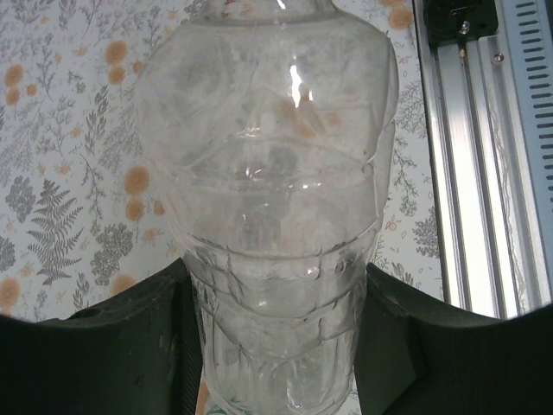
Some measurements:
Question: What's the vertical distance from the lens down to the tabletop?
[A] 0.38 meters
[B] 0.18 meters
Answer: [A]

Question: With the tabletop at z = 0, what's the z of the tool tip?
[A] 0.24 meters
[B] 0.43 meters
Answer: [A]

